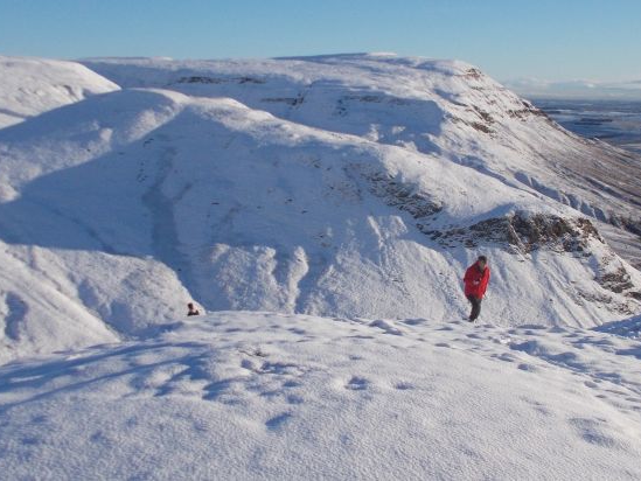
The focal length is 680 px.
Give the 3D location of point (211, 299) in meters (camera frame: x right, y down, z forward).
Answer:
(-3.78, 2.07, 24.04)

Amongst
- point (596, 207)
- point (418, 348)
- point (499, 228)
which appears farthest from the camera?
point (596, 207)

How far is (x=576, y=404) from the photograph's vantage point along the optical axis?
7.32 metres

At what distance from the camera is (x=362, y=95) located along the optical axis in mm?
66867

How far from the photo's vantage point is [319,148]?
3462 cm

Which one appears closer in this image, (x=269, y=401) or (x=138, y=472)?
(x=138, y=472)

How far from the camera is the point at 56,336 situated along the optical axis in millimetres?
19817

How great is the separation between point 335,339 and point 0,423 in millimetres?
5019

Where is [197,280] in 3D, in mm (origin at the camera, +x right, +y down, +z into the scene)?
(-4436, 1466, 24990)

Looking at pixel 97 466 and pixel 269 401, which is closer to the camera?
pixel 97 466

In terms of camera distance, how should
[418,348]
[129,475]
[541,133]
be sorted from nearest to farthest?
[129,475] < [418,348] < [541,133]

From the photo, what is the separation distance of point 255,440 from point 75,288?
60.8 feet

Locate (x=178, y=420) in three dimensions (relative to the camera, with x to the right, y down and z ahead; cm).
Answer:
(-126, 161, 614)

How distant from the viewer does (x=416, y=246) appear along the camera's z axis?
2786cm

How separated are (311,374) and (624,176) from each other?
6756 centimetres

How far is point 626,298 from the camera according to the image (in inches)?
1083

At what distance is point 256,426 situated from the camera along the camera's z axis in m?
6.04

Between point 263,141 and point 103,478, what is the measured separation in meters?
31.1

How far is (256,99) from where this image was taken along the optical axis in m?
67.2

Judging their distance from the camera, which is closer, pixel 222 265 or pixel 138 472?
pixel 138 472

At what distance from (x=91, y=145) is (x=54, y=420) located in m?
30.0

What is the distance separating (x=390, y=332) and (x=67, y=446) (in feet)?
22.5

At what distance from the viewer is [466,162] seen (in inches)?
2137
